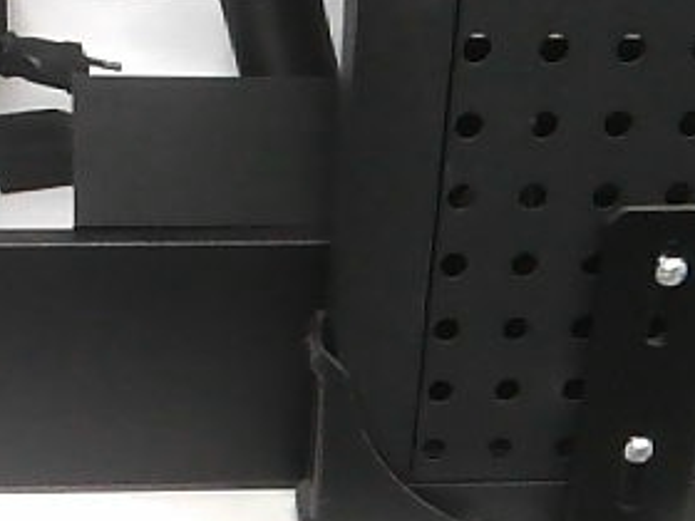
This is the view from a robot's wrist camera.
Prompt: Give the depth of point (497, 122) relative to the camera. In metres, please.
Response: Approximately 0.268 m.

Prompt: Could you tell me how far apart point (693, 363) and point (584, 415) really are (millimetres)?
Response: Approximately 27 mm.

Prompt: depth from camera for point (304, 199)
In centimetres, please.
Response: Approximately 31.6 cm.

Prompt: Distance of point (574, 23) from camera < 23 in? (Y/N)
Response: Y.

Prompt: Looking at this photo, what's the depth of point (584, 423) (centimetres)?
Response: Approximately 29.5 cm.

